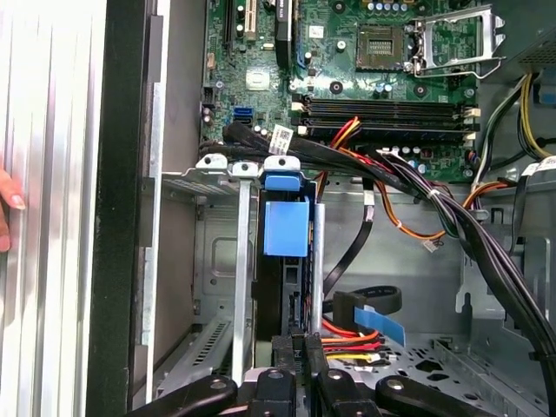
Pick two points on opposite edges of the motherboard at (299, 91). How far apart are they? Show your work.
Actual size ~ 24.1 cm
Edges: (202, 91), (475, 91)
Size in pixels = 475 - 202 = 273 px
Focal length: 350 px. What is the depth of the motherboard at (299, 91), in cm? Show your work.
Depth = focal length * actual size / size in pixels = 350 * 24.1 / 273 = 30.9 cm
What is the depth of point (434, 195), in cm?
23.6
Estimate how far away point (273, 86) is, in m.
0.31
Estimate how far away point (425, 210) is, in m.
0.32
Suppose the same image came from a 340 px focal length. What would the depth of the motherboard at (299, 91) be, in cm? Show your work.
Depth = focal length * actual size / size in pixels = 340 * 24.1 / 273 = 30.0 cm
